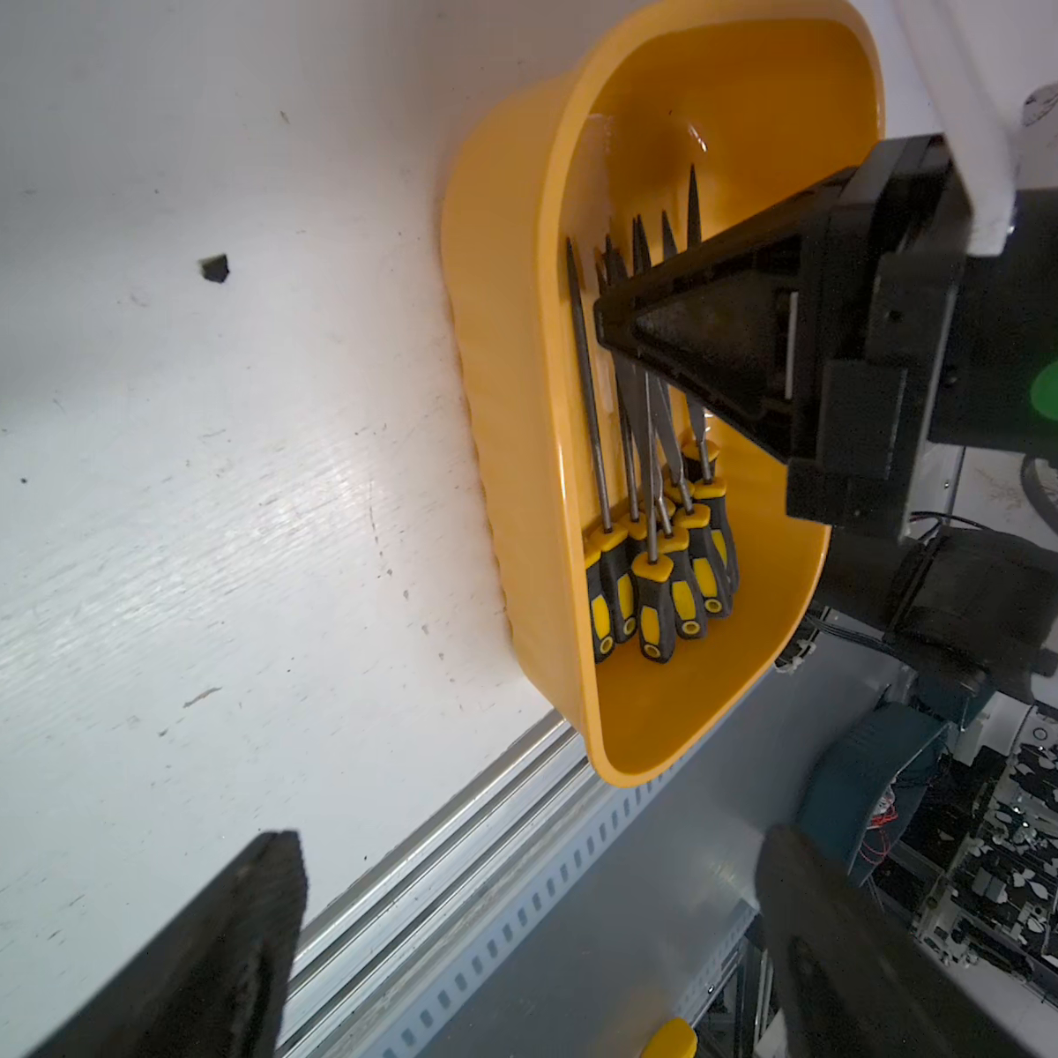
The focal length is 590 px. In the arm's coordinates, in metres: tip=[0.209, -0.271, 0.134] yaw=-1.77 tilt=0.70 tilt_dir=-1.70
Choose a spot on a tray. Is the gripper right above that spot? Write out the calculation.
Tray: at (505, 441)
Where the gripper would land: (275, 563)
Offset right in the image: about 0.065 m
Offset up in the image: about 0.031 m
Image right, in the arm's axes = (cos(yaw), sin(yaw)) = (cos(-1.77), sin(-1.77)) = (-0.198, -0.980)
Image up, in the arm's axes = (-sin(yaw), cos(yaw)) = (0.980, -0.198)
Move = offset right * image right + offset up * image up = 0.065 * (-0.198, -0.980) + 0.031 * (0.980, -0.198) = (0.018, -0.070) m
New position = tip + move = (0.209, -0.271) + (0.018, -0.070) = (0.227, -0.341) m
Distance to move = sqrt(0.018^2 + (-0.070)^2) = 0.072 m
Lined up (within 0.02 m)? 0.072 >= 0.02, so no
